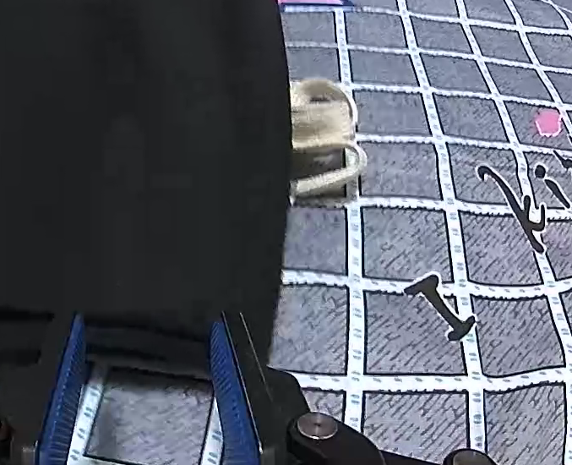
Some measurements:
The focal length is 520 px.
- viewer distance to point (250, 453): 7.8cm
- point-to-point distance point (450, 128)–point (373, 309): 11.1cm
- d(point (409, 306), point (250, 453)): 12.3cm
